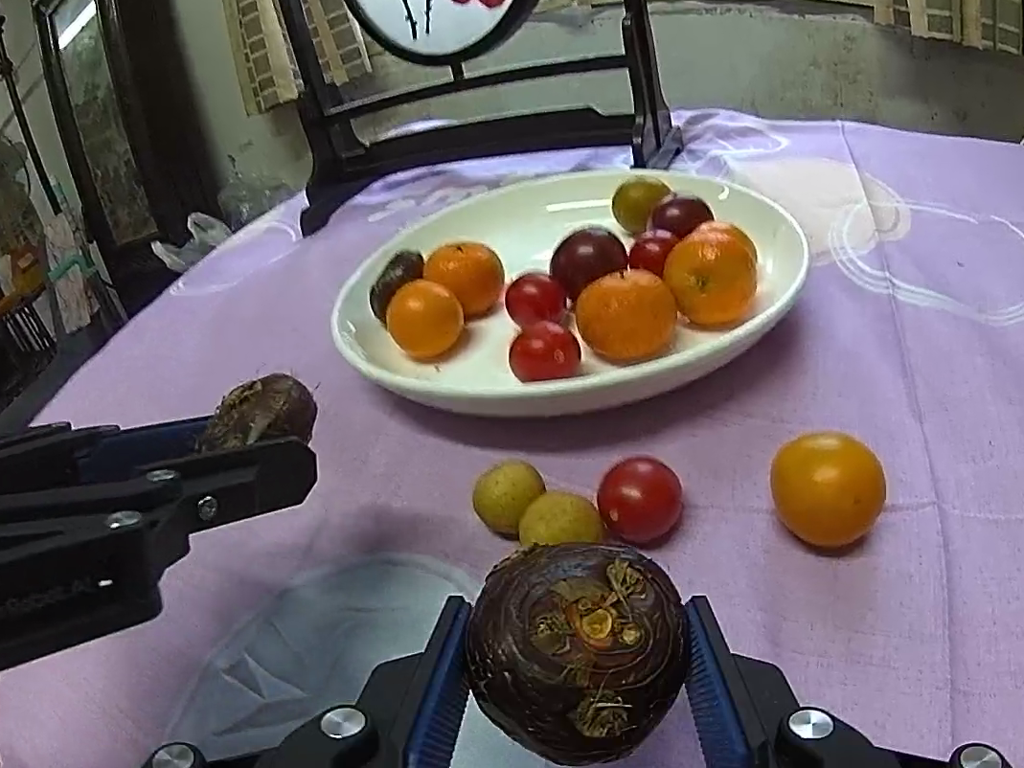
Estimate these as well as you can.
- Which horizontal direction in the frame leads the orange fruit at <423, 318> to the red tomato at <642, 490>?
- Right.
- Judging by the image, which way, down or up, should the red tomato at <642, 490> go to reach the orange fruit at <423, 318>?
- Up.
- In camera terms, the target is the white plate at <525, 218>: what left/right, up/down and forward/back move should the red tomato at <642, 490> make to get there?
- 5.8 centimetres left, 17.9 centimetres up and 19.2 centimetres forward.
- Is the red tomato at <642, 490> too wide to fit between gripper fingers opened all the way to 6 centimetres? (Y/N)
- N.
